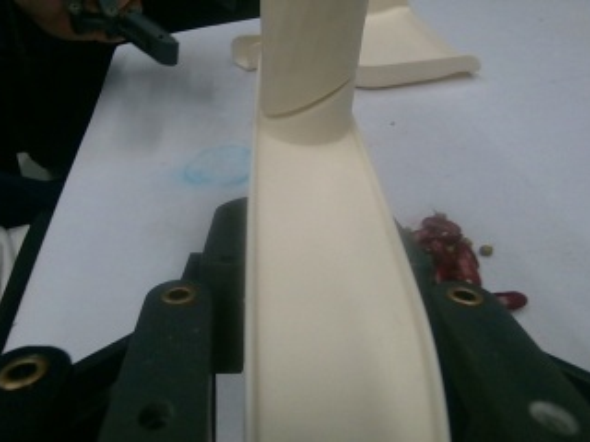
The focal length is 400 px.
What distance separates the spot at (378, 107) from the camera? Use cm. Estimated at 28.7 cm.
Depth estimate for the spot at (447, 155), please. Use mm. It's about 238 mm away.
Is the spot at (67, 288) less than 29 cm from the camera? Yes
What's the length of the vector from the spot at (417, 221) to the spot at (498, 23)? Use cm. About 28.9 cm.
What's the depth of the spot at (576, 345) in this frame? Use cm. Close to 14.9 cm.
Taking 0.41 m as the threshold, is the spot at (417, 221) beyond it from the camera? No
